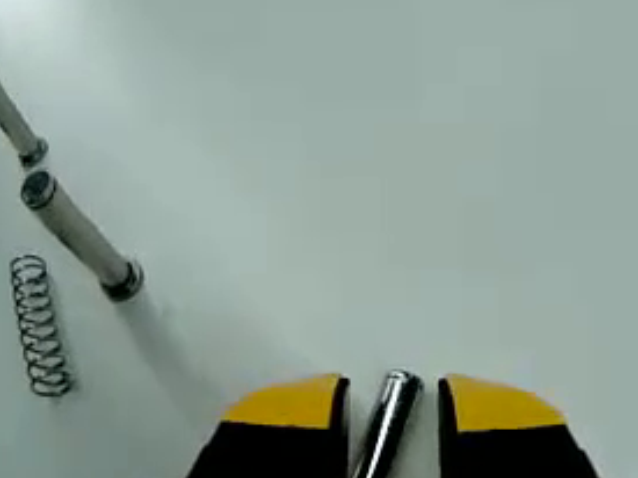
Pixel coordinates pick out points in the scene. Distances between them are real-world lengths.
The segment joining the spot at (360, 172) and the spot at (548, 421) has a length of 118 millimeters.
The range from the camera to the spot at (168, 467) is 136 millimeters.
The distance between the camera and the spot at (26, 98) comes out to 231 millimeters.
The spot at (458, 288) lies at roughly 152 millimeters from the camera.
The real-world distance between the spot at (112, 17) and the spot at (168, 467) is approximately 248 millimeters.
The spot at (448, 288) lies at roughly 153 millimeters from the camera.
In this image, the spot at (112, 17) is behind the spot at (360, 172) by roughly 79 millimeters.
